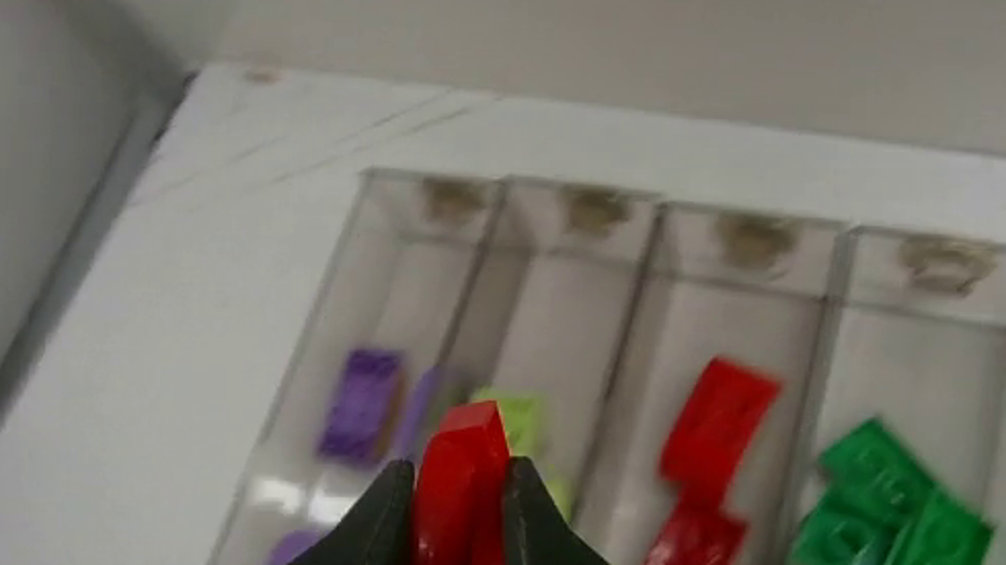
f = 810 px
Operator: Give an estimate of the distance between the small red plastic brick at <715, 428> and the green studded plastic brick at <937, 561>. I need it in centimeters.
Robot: It's about 9.6 cm.
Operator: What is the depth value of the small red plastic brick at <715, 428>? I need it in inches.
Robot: Looks like 13.4 in.
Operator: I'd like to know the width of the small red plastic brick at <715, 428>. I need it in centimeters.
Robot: I'd say 2.9 cm.
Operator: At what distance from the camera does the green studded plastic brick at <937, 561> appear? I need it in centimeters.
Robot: I'd estimate 30.4 cm.
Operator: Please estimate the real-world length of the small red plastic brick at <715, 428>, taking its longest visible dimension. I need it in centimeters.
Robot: 5.8 cm, roughly.
